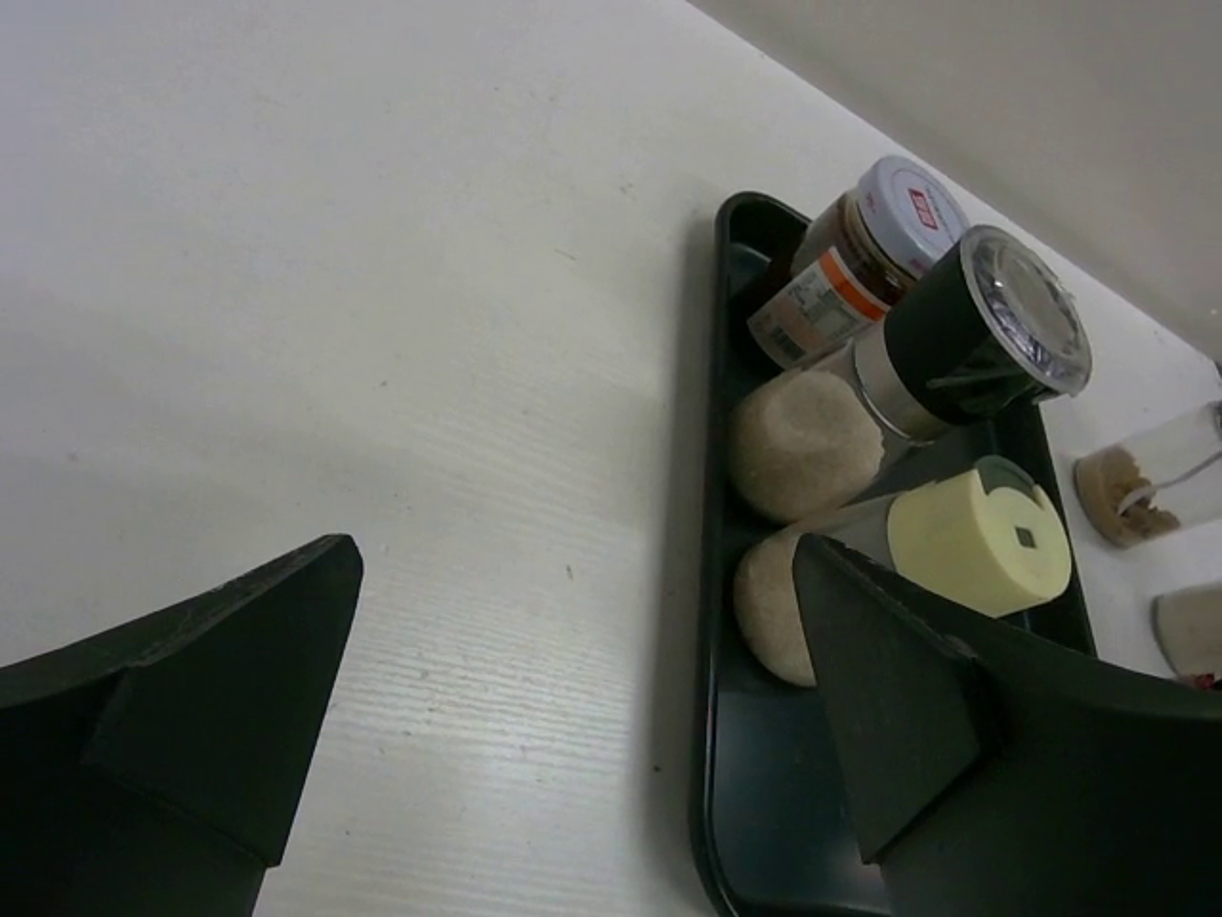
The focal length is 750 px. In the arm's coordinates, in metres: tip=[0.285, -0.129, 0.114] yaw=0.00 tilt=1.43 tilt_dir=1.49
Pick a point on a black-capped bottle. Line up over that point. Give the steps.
Black-capped bottle: at (978, 331)
Where the gripper would land: (410, 671)
Gap right in the picture ≈ 0.122 m
Gap up in the picture ≈ 0.089 m
Picture right, in the arm's axes = (cos(yaw), sin(yaw)) = (cos(0.00), sin(0.00)) = (1.000, 0.000)
Picture up, in the arm's axes = (-sin(yaw), cos(yaw)) = (0.000, 1.000)
Move = gap right × picture right + gap up × picture up = 0.122 × (1.000, 0.000) + 0.089 × (0.000, 1.000) = (0.122, 0.089) m
Goal = tip + move = (0.285, -0.129) + (0.122, 0.089) = (0.407, -0.040) m
Length of the move = √(0.122² + 0.089²) = 0.151 m
Lined up already (within 0.02 m)? 0.151 ≥ 0.02, so no
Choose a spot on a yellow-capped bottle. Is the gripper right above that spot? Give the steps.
Yellow-capped bottle: at (974, 545)
Where the gripper would land: (410, 671)
Gap right in the picture ≈ 0.131 m
Gap up in the picture ≈ 0.030 m
Picture right, in the arm's axes = (cos(yaw), sin(yaw)) = (cos(0.00), sin(0.00)) = (1.000, 0.000)
Picture up, in the arm's axes = (-sin(yaw), cos(yaw)) = (0.000, 1.000)
Move = gap right × picture right + gap up × picture up = 0.131 × (1.000, 0.000) + 0.030 × (0.000, 1.000) = (0.131, 0.030) m
Goal = tip + move = (0.285, -0.129) + (0.131, 0.030) = (0.416, -0.099) m
Length of the move = √(0.131² + 0.030²) = 0.134 m
Lined up (within 0.02 m)? 0.134 ≥ 0.02, so no
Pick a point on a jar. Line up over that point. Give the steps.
Jar: at (860, 237)
Where the gripper would land: (410, 671)
Gap right in the picture ≈ 0.140 m
Gap up in the picture ≈ 0.179 m
Picture right, in the arm's axes = (cos(yaw), sin(yaw)) = (cos(0.00), sin(0.00)) = (1.000, 0.000)
Picture up, in the arm's axes = (-sin(yaw), cos(yaw)) = (0.000, 1.000)
Move = gap right × picture right + gap up × picture up = 0.140 × (1.000, 0.000) + 0.179 × (0.000, 1.000) = (0.140, 0.179) m
Goal = tip + move = (0.285, -0.129) + (0.140, 0.179) = (0.425, 0.050) m
Length of the move = √(0.140² + 0.179²) = 0.227 m
Lined up already (within 0.02 m)? 0.227 ≥ 0.02, so no
